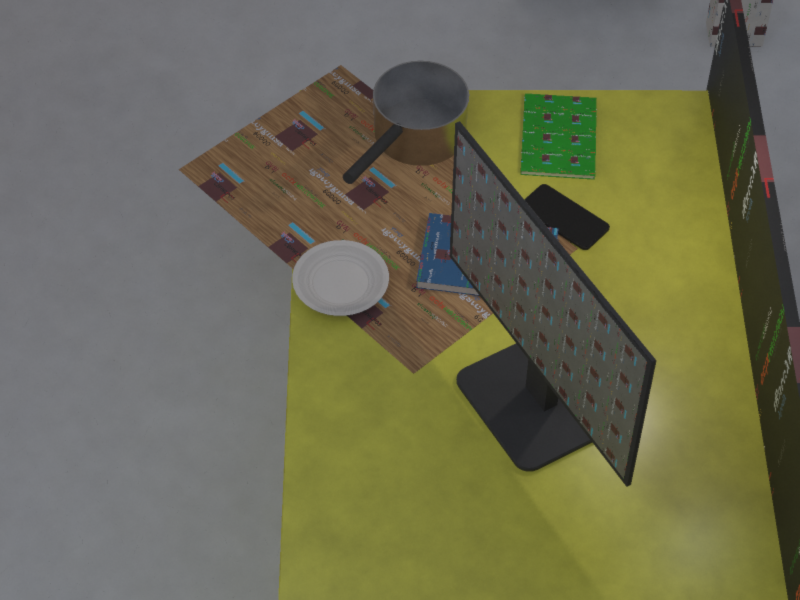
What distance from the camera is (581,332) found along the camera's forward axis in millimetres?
2515

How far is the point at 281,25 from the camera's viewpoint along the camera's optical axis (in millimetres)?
4258

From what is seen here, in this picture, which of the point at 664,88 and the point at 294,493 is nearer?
the point at 294,493

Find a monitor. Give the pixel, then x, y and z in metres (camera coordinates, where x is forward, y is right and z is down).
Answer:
[553,325], at (2.595, 0.226, 0.038)

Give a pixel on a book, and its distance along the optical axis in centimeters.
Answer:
(559, 136), 316.2 centimeters

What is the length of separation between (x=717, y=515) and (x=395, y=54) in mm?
1831

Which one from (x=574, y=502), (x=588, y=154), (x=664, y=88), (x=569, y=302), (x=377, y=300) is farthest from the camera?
(x=664, y=88)

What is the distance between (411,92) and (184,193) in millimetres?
882

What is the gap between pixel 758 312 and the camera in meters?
2.808

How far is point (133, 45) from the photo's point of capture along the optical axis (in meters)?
4.213

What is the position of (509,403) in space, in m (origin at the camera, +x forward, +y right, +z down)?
(2.804, 0.174, 0.165)

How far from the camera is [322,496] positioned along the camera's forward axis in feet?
8.884

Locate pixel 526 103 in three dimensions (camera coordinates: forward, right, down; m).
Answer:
(3.212, 0.230, -0.358)

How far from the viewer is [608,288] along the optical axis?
2.962 meters

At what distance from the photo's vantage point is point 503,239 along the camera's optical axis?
2.633 meters

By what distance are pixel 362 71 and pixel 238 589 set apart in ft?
4.567

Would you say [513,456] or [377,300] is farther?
[377,300]

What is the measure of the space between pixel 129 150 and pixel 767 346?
1.779 meters

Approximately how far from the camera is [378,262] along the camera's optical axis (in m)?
2.973
